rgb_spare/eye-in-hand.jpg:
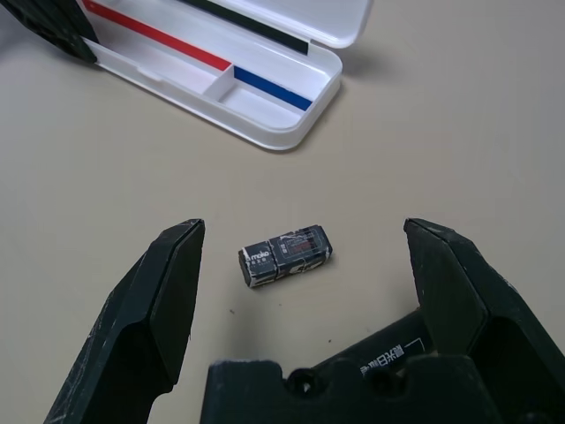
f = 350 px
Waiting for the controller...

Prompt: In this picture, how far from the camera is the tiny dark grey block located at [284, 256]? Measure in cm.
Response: 16.1 cm

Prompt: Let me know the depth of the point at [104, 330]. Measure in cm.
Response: 7.1 cm

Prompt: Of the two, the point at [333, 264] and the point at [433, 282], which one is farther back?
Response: the point at [333, 264]

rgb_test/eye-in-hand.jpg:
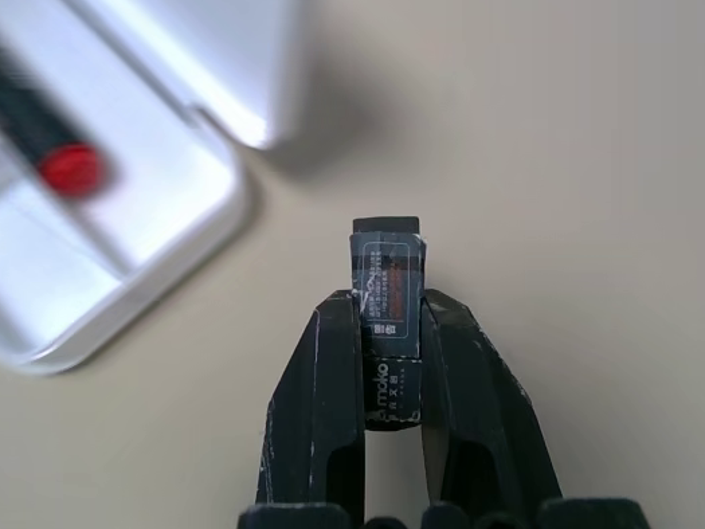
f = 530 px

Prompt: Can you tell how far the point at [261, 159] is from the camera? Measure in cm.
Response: 17.4 cm

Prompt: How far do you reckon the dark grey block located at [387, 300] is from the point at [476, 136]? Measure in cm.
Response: 9.4 cm

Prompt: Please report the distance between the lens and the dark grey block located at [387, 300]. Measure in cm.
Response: 11.1 cm

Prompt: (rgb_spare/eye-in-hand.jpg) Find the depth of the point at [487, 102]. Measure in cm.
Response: 24.3 cm

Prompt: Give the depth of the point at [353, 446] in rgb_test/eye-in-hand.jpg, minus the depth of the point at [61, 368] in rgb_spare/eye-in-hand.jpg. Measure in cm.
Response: -6.3 cm

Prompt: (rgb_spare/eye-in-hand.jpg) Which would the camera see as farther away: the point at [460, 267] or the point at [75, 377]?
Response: the point at [460, 267]

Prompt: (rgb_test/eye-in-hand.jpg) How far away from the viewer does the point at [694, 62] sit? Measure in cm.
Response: 19.8 cm

